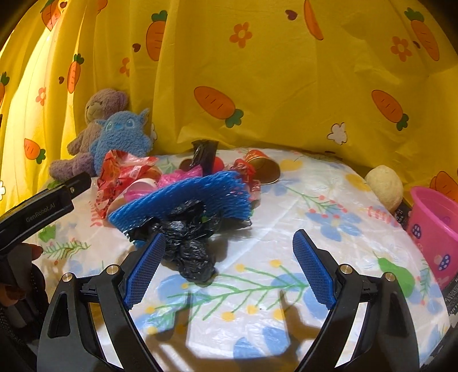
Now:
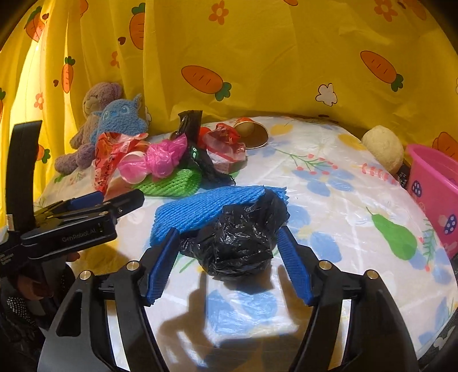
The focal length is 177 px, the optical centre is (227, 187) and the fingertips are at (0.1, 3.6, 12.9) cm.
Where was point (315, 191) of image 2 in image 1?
[328, 236]
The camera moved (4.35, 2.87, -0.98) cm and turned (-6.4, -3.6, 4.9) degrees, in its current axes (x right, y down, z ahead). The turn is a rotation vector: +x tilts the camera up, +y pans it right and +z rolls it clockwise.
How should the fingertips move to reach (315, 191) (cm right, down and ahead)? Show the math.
In image 1: (328, 236)
Lens distortion: too large to triangulate
Depth by eye: about 23.1 cm
Right of the camera: about 12.6 cm
Down from the camera: about 0.6 cm
From the fingertips = (right, down, depth) - fingertips = (12.6, 0.6, 23.1) - (0.1, 3.6, 12.9) = (12.5, -3.0, 10.2) cm
Is that point where the fingertips would close? no
